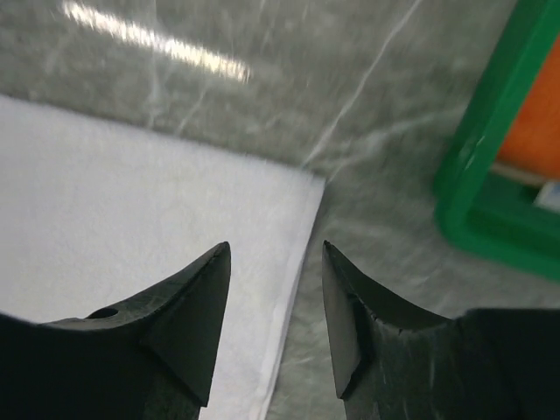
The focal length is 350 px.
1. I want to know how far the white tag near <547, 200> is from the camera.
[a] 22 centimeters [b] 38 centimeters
[a]
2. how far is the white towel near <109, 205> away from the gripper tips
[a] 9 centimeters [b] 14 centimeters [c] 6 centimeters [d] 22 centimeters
[b]
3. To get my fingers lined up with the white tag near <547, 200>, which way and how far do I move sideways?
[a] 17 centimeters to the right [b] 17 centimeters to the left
[a]
